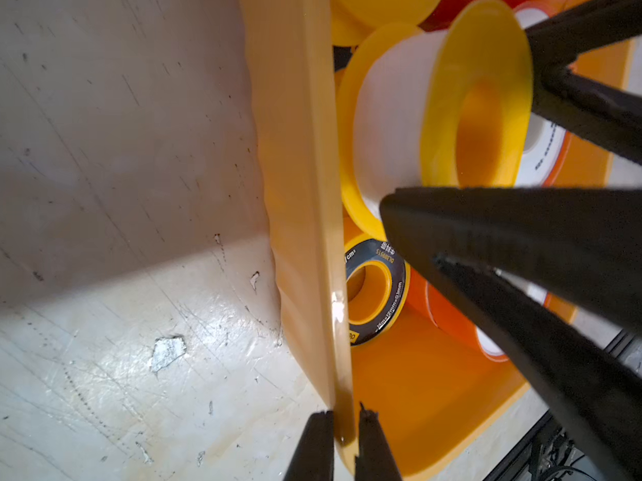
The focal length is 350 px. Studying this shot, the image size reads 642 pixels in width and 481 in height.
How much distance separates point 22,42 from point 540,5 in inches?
6.34

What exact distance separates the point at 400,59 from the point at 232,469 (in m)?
0.17

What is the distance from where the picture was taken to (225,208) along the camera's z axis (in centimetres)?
12.9

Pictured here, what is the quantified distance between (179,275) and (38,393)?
5.1 centimetres

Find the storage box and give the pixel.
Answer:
[301, 154]

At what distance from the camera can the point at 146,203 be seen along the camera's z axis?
4.52 inches

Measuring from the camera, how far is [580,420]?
58 mm

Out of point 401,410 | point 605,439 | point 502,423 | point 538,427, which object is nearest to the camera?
point 605,439

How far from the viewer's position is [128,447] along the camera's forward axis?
131 mm

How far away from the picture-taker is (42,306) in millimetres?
107

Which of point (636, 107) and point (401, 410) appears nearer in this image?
point (636, 107)

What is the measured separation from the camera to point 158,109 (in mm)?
110

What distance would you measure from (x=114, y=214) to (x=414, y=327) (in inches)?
5.59

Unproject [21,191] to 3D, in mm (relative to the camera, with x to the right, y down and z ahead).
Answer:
(-81, -12, 98)

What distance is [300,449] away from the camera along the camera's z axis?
0.08 metres

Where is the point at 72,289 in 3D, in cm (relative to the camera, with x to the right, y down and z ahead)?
(-7.5, 1.4, 11.0)

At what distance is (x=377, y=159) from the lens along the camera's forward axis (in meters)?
0.08

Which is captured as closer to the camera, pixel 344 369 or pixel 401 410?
pixel 344 369
